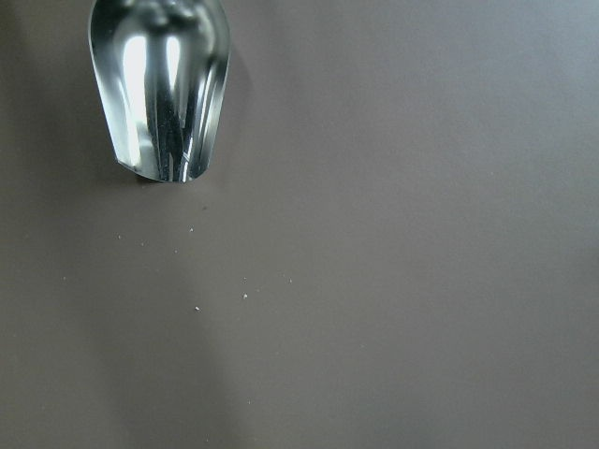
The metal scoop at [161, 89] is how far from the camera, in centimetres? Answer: Roughly 31.2 cm
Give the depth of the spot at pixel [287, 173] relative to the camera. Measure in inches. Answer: Roughly 13.5 in
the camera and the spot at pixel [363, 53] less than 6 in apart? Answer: No
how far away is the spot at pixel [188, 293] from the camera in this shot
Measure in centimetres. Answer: Roughly 34.6 cm
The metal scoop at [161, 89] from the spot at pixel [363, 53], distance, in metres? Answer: Roughly 0.157 m
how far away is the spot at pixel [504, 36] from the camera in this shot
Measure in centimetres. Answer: Roughly 34.4 cm
